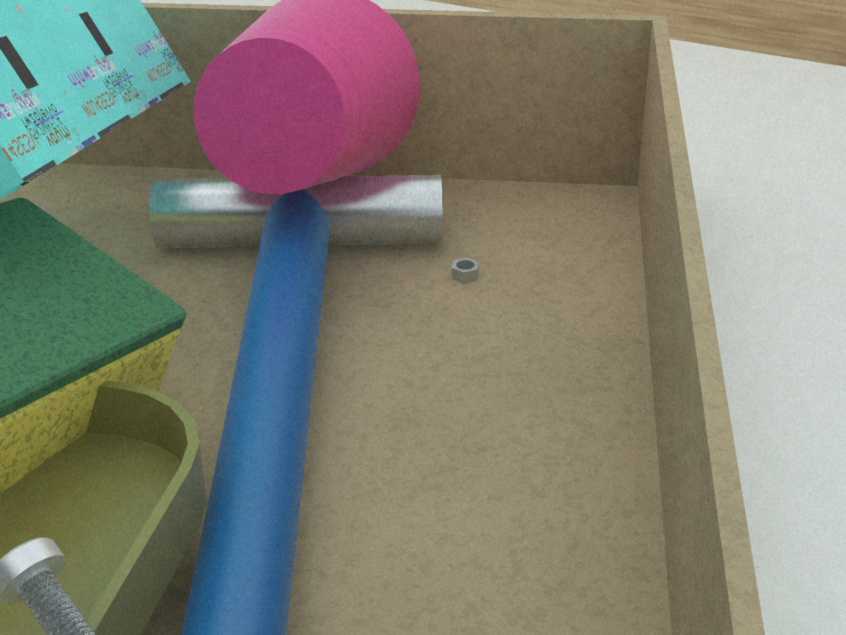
<question>Which is at a greater distance from the camera, the nut near (465,270) or the hammer near (274,367)?
[a] the nut
[b] the hammer</question>
<answer>a</answer>
<question>Between the point at (454,421) and the point at (645,4), which is further from where the shot was taken?
[a] the point at (454,421)
[b] the point at (645,4)</question>
<answer>b</answer>
<question>Which has the larger depth value, the point at (375,543) or the point at (517,48)?
[a] the point at (375,543)
[b] the point at (517,48)</question>
<answer>b</answer>
<question>I want to know how far the cup near (307,95) is from the camera.
[a] 27.7 inches
[b] 9.5 inches
[c] 5.6 inches
[d] 16.2 inches</question>
<answer>d</answer>
<question>depth check: the point at (559,370) vs the point at (590,530), which is farther
[a] the point at (559,370)
[b] the point at (590,530)</question>
<answer>a</answer>
<question>Tell me how far it is between the hammer near (274,367) and the cup near (307,95).
[a] 1.8 inches
[b] 3.9 inches</question>
<answer>b</answer>
